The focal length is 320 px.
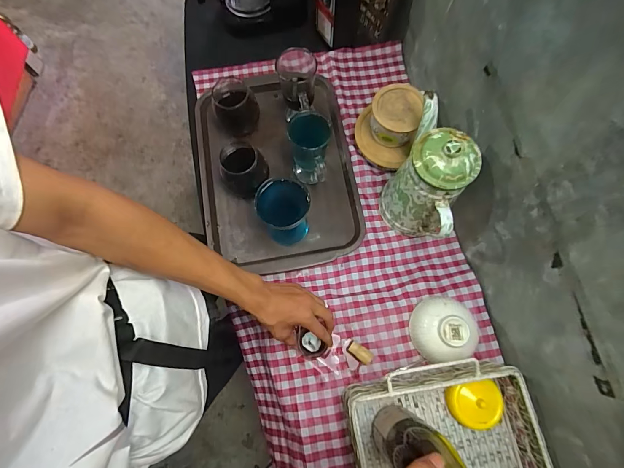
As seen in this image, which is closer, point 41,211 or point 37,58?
point 41,211

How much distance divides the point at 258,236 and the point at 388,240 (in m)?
0.254

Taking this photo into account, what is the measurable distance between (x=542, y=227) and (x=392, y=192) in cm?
22.8

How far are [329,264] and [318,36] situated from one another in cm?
55.3

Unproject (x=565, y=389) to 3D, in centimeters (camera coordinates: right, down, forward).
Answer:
(32.7, 20.0, 41.4)

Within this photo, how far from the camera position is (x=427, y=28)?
61.3cm

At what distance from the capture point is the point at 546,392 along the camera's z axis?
44.9 cm

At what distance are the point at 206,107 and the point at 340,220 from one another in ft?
1.253

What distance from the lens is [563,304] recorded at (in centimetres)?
39.4

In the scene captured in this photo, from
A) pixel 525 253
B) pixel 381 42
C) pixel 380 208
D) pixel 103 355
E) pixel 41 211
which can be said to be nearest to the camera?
pixel 41 211

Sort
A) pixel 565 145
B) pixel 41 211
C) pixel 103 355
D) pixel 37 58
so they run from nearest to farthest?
pixel 41 211 → pixel 103 355 → pixel 565 145 → pixel 37 58

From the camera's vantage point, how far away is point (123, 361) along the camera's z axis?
13.24 inches

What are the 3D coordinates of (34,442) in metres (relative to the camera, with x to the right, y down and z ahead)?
(-0.213, 0.159, 0.246)

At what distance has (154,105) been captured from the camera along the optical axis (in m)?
1.484

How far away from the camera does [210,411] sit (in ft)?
3.940

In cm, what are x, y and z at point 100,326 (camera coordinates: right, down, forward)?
(-19.9, 8.7, 30.2)

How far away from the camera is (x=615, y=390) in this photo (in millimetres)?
343

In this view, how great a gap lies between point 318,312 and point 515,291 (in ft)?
0.992

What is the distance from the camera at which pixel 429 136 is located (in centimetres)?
46.9

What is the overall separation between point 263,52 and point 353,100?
0.262 meters

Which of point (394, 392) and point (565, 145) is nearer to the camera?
point (565, 145)

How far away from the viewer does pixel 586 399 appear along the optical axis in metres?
0.382

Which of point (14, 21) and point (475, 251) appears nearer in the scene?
point (475, 251)
